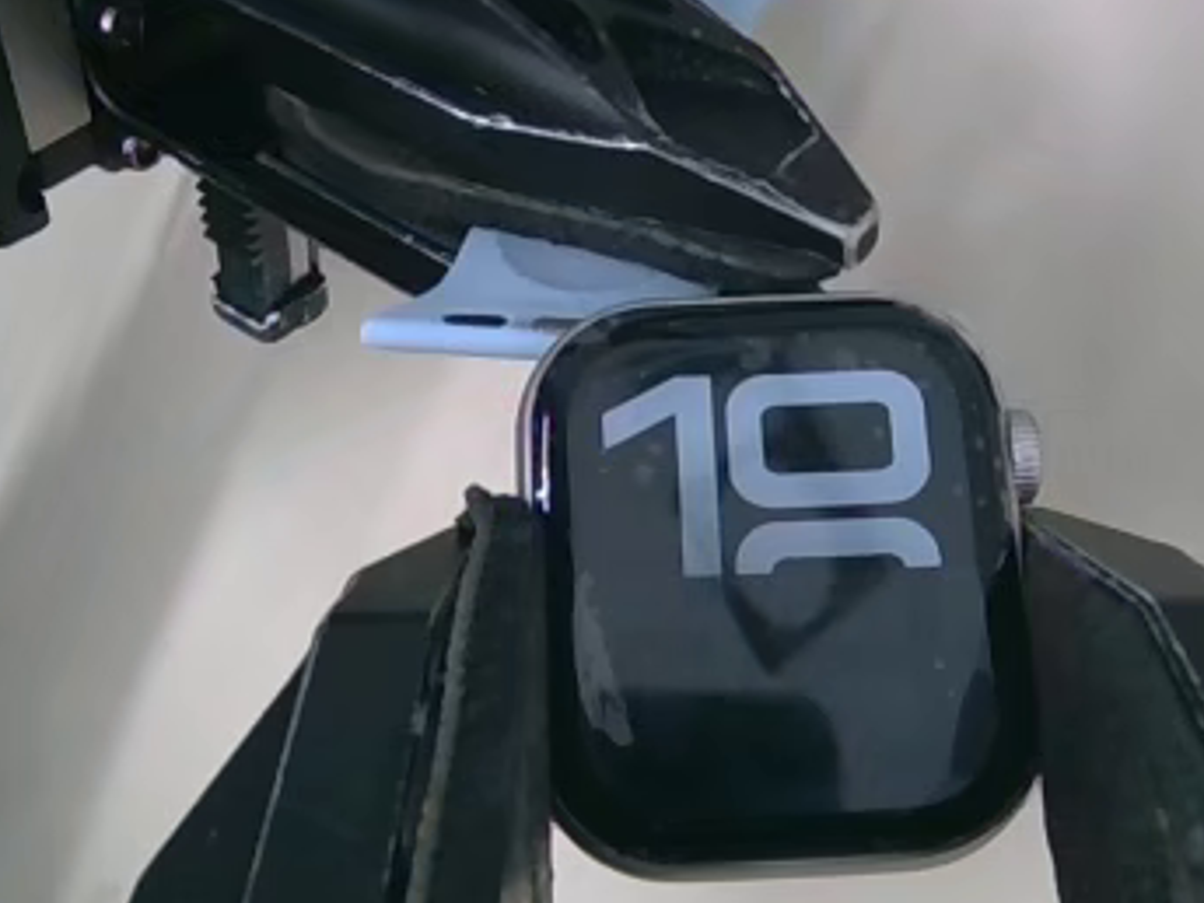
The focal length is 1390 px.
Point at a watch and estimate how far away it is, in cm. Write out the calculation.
Location: (789, 589)
Edges: (755, 298), (803, 867)
Span in the image = √((803 − 755)² + (867 − 298)²) = 571 px
Real span ≈ 3.9 cm
Distance = focal length × real span ÷ span in the image = 1390 × 3.9 ÷ 571 = 9.5 cm
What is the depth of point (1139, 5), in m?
0.17
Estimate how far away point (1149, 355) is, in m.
0.16
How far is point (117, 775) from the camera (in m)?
0.27
